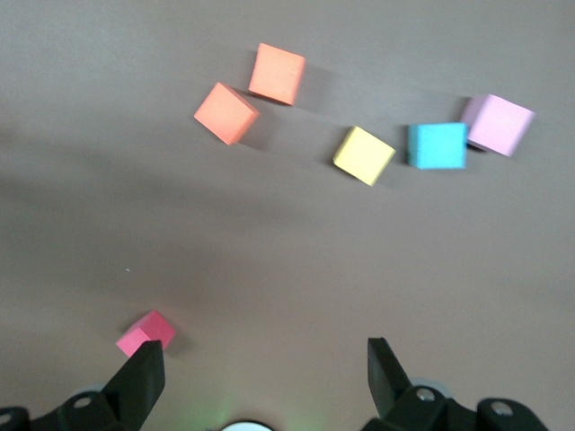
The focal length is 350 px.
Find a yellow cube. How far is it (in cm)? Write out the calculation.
Pixel: (362, 156)
Opposite edges: (343, 143), (383, 168)
Span in the image = √((383 − 343)² + (168 − 143)²) = 47 px
Real span ≈ 6.6 cm
Depth = focal length × real span ÷ span in the image = 350 × 6.6 ÷ 47 = 49.1 cm
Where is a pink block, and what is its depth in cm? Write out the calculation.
Pixel: (498, 123)
Opposite edges: (465, 112), (521, 136)
Span in the image = √((521 − 465)² + (136 − 112)²) = 61 px
Real span ≈ 8.1 cm
Depth = focal length × real span ÷ span in the image = 350 × 8.1 ÷ 61 = 46.5 cm
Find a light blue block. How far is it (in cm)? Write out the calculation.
Pixel: (436, 145)
Opposite edges: (437, 124), (437, 168)
Span in the image = 168 − 124 = 44 px
Real span ≈ 5.9 cm
Depth = focal length × real span ÷ span in the image = 350 × 5.9 ÷ 44 = 46.9 cm
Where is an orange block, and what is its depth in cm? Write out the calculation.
Pixel: (225, 112)
Opposite edges: (212, 131), (240, 96)
Span in the image = √((240 − 212)² + (131 − 96)²) = 45 px
Real span ≈ 6.3 cm
Depth = focal length × real span ÷ span in the image = 350 × 6.3 ÷ 45 = 49.0 cm
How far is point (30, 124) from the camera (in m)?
0.569
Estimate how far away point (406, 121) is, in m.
0.520
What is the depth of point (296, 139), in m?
0.540
